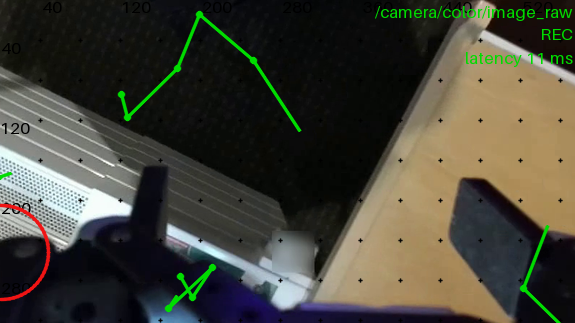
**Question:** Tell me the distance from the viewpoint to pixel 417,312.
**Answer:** ~10.4 cm.

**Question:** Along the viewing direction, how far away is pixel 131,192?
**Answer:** ~67.8 cm.

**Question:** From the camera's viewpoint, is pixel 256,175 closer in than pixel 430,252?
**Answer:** No.

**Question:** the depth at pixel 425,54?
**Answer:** ~126.0 cm.

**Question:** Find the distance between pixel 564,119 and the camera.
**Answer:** ~56.9 cm.

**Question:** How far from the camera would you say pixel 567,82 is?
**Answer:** ~56.0 cm.

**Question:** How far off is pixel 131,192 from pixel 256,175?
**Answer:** ~60.5 cm.

